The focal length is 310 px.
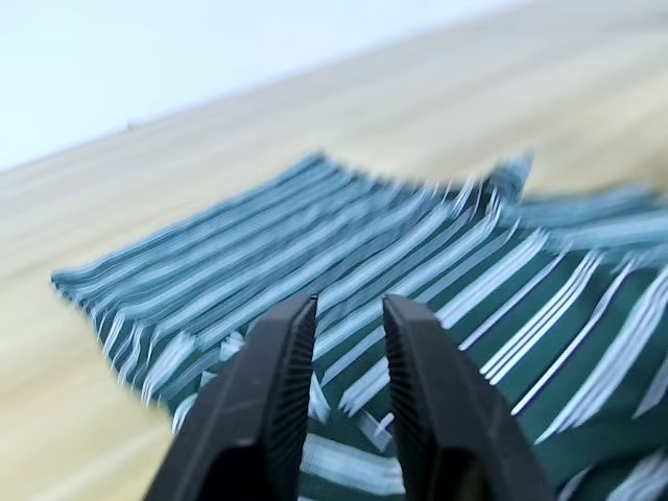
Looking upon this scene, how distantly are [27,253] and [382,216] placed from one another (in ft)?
1.262

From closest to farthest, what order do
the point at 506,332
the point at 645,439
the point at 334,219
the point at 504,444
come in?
the point at 504,444 < the point at 645,439 < the point at 506,332 < the point at 334,219

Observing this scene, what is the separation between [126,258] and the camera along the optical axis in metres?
0.299

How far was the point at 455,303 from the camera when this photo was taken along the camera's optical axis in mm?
197

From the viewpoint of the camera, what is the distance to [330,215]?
29.4 centimetres

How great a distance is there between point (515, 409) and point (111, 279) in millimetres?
317

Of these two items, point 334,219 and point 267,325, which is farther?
point 334,219

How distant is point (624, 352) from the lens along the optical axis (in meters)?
0.163

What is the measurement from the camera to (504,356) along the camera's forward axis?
17.0cm

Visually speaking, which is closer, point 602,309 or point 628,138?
point 602,309

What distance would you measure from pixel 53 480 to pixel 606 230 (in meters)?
0.372

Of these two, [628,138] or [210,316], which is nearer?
[210,316]

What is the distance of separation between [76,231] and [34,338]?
170mm

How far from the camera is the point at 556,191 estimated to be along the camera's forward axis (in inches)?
10.64

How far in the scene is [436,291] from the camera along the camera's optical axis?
206 millimetres

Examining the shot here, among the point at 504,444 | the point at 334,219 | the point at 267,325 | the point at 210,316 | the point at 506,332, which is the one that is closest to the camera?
the point at 504,444

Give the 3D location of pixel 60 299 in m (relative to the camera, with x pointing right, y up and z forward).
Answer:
(-0.240, -0.025, 0.271)

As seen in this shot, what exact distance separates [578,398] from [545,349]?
27mm

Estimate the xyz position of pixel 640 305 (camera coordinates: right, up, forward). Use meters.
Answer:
(0.172, -0.020, 0.180)

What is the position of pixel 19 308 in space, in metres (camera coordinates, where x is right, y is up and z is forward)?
(-0.278, -0.033, 0.271)

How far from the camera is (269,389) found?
60 mm

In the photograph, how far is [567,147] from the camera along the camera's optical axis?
321mm

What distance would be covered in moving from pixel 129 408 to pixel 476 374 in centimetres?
20.4
